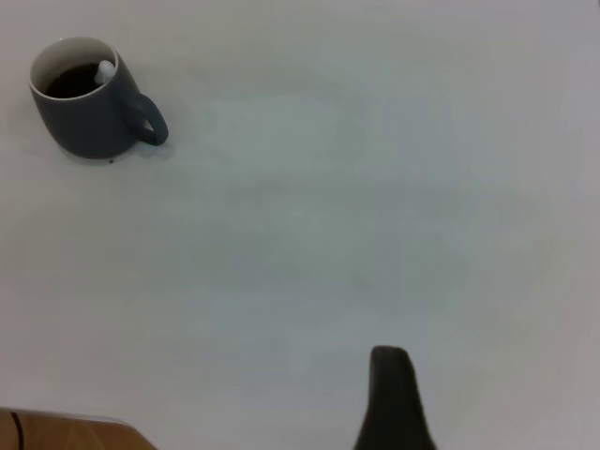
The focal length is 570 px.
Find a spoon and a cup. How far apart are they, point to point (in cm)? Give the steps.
Spoon: at (106, 69), depth ~ 52.3 cm
Cup: at (89, 122), depth ~ 52.3 cm
Offset across the image ~ 5.0 cm
Depth offset = 52.3 - 52.3 = 0.0 cm
Total distance = sqrt(offset across the image**2 + depth offset**2) = sqrt(5.0**2 + 0.0**2) = 5.0 cm
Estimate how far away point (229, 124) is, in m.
0.599
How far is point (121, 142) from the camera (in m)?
0.565
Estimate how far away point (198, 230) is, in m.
0.535
